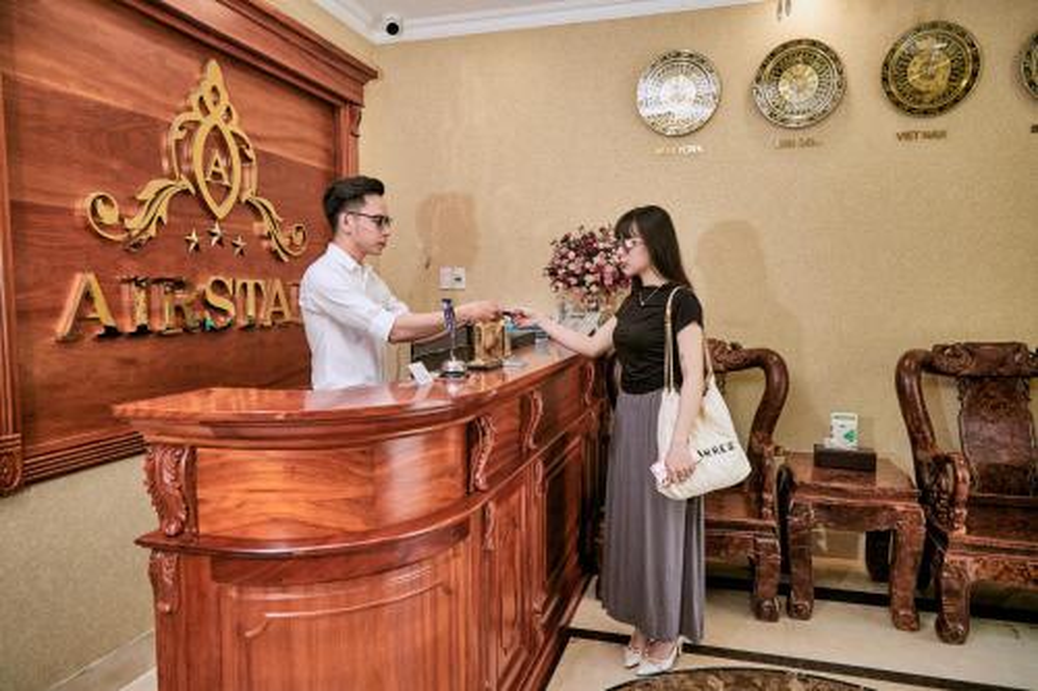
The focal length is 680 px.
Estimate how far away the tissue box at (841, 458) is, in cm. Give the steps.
Edge pixels: (812, 455), (876, 461)
True span ≈ 28.3 cm
Span in pixels = √((876 - 812)² + (461 - 455)²) = 64 px
Depth = focal length × true span / span in pixels = 680 × 28.3 / 64 = 300.7 cm
